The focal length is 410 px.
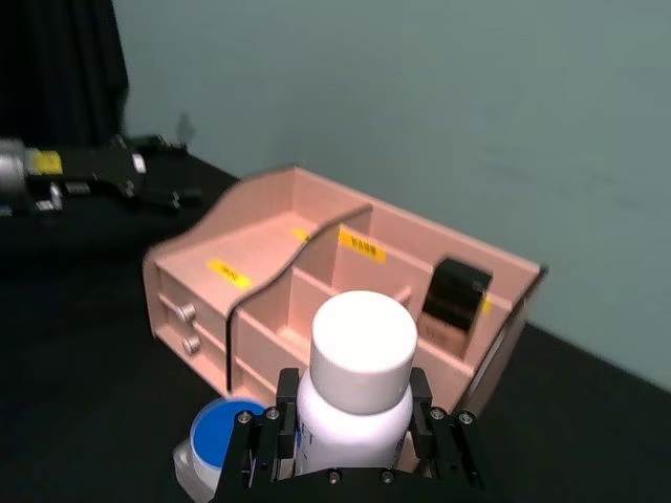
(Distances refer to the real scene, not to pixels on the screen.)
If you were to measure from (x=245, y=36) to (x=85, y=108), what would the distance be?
481mm

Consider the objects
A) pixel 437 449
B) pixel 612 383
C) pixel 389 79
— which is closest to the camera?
pixel 437 449

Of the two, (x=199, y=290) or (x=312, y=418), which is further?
(x=199, y=290)

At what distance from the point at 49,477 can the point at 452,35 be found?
21.49 inches

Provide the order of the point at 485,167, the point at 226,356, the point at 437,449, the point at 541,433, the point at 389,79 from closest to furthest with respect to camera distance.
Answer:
the point at 437,449, the point at 226,356, the point at 541,433, the point at 485,167, the point at 389,79

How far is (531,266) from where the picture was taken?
328 mm

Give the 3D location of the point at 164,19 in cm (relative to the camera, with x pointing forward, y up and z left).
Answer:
(79.3, 45.1, 32.7)

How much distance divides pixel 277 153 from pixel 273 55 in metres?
0.154

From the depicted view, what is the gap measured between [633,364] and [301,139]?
1.740 ft

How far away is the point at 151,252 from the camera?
0.356m

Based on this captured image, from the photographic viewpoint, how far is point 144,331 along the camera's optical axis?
39.9cm

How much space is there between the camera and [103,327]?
39.8 centimetres

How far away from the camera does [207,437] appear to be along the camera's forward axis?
0.253m

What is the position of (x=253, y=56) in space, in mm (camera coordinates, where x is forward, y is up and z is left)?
(671, 320, 130)

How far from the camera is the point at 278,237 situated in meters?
0.427

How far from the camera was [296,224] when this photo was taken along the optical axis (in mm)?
459

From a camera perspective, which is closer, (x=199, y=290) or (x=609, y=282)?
(x=199, y=290)

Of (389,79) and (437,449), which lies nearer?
(437,449)

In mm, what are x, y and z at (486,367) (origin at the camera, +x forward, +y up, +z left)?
(252, -71, -95)

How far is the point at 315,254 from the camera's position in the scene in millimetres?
354

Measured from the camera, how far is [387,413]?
5.25 inches

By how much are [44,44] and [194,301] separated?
83.4 centimetres

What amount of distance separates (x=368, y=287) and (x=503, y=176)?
0.229 metres
